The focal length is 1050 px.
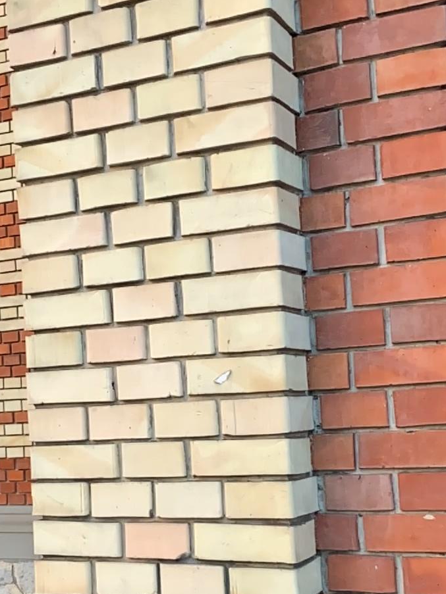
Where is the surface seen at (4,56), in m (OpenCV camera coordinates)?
(-0.41, -0.45, 1.98)

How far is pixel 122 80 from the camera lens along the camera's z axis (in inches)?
73.4

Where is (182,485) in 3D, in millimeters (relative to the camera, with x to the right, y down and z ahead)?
(-69, 320, 1764)

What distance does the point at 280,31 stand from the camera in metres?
1.87

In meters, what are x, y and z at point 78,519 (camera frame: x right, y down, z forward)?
(-0.26, 0.40, 1.85)

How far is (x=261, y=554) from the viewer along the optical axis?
1.72 metres

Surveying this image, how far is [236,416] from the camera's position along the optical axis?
1738 millimetres

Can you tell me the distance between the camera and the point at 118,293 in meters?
1.84

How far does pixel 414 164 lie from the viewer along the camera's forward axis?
1.80 metres

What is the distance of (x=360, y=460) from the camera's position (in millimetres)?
1787

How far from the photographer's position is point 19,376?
75.5 inches

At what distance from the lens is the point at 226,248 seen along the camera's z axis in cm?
176

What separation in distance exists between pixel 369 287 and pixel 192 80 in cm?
46
